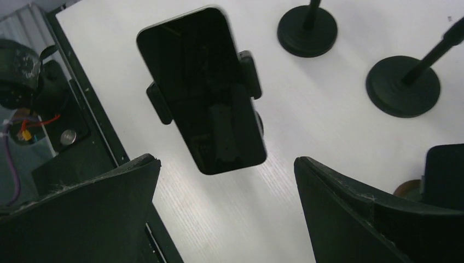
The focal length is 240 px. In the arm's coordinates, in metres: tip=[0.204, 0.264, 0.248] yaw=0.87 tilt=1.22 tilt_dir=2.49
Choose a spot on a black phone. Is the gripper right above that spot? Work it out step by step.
Black phone: pixel (198, 90)
Where the gripper would land: (244, 193)
Gap right in the image: about -0.026 m
Gap up in the image: about 0.062 m
Image right, in the arm's axes = (cos(yaw), sin(yaw)) = (cos(0.87), sin(0.87)) = (0.645, 0.764)
Image up, in the arm's axes = (-sin(yaw), cos(yaw)) = (-0.764, 0.645)
Move = gap right * image right + gap up * image up = -0.026 * (0.645, 0.764) + 0.062 * (-0.764, 0.645) = (-0.064, 0.020) m
New position = tip + move = (0.204, 0.264) + (-0.064, 0.020) = (0.140, 0.284) m
Distance to move = sqrt((-0.064)^2 + 0.020^2) = 0.067 m
Lined up (within 0.02 m)? 0.067 >= 0.02, so no
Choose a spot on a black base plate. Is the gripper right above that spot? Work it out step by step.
Black base plate: pixel (403, 101)
Where the gripper would land: (244, 193)
Gap right in the image: about 0.260 m
Gap up in the image: about 0.143 m
Image right, in the arm's axes = (cos(yaw), sin(yaw)) = (cos(0.87), sin(0.87)) = (0.645, 0.764)
Image up, in the arm's axes = (-sin(yaw), cos(yaw)) = (-0.764, 0.645)
Move = gap right * image right + gap up * image up = 0.260 * (0.645, 0.764) + 0.143 * (-0.764, 0.645) = (0.058, 0.291) m
New position = tip + move = (0.204, 0.264) + (0.058, 0.291) = (0.262, 0.555) m
Distance to move = sqrt(0.058^2 + 0.291^2) = 0.297 m
Lined up (within 0.02 m)? 0.297 >= 0.02, so no
